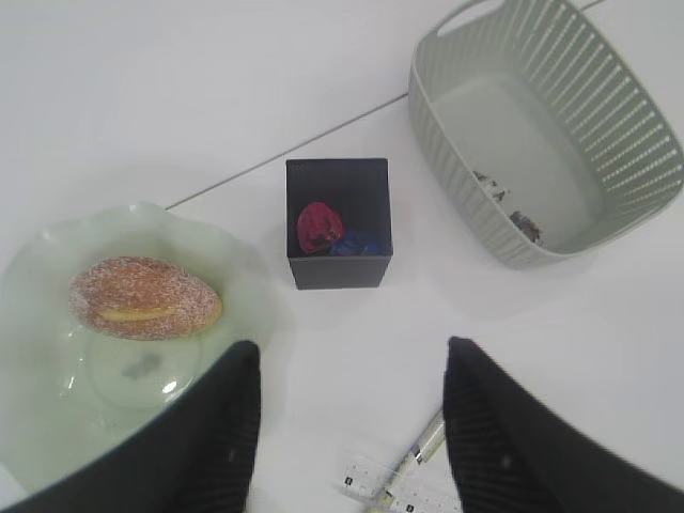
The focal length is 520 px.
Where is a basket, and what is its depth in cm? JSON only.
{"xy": [538, 128], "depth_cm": 49.3}
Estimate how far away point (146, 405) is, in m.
0.418
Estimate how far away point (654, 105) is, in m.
0.404
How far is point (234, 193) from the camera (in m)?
0.465
